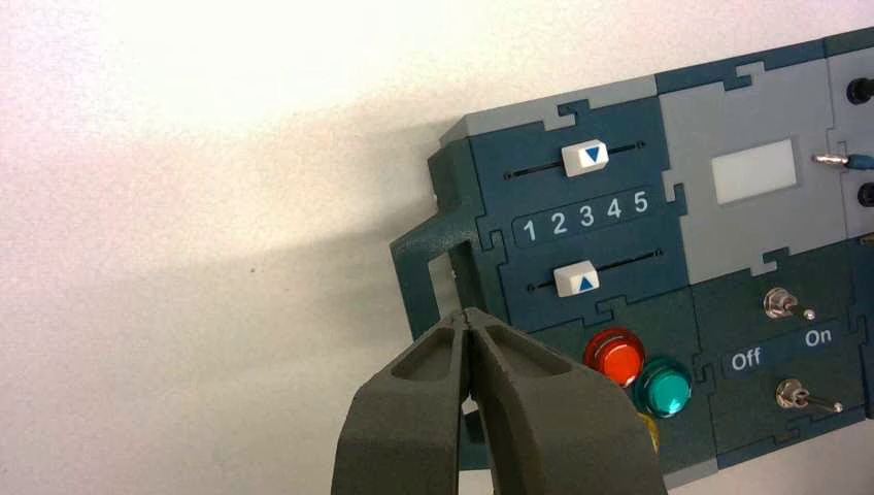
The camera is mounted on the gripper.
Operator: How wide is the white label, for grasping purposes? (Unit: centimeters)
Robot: 2.6 centimetres
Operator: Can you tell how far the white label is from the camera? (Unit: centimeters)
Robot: 23.7 centimetres
